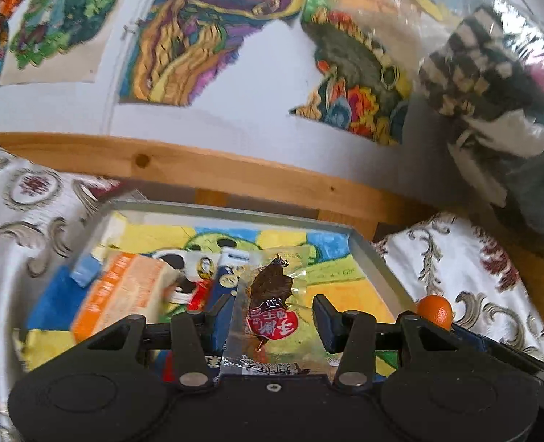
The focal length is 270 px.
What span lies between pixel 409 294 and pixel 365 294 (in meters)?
0.06

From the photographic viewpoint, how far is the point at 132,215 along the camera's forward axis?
1.047 ft

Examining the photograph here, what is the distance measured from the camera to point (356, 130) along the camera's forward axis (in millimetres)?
466

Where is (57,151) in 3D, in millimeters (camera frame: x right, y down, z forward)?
(-314, -108, 295)

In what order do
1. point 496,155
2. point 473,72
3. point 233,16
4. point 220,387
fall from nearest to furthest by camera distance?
point 220,387
point 473,72
point 496,155
point 233,16

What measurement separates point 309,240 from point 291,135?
185 mm

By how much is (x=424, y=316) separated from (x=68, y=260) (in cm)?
30.1

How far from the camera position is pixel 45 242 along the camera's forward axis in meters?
0.18

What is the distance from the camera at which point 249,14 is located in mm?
363

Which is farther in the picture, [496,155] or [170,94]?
[170,94]

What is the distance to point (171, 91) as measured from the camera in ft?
1.24

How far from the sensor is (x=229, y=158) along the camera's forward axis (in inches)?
14.46

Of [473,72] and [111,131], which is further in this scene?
[111,131]

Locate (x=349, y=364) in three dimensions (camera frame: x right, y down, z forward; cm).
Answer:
(2.1, 3.9, 6.4)

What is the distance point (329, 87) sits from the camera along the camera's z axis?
1.422ft

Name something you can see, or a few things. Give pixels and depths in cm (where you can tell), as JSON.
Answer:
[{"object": "dark blue packet", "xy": [222, 291]}, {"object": "wooden rail", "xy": [234, 171], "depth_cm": 37.4}, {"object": "white patterned cloth", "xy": [463, 276], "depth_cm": 28.7}, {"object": "clear snack packet", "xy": [271, 305]}, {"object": "orange carton", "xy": [126, 294], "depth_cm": 16.6}]

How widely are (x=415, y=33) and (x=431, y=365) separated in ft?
2.01

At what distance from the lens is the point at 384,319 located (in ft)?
0.90
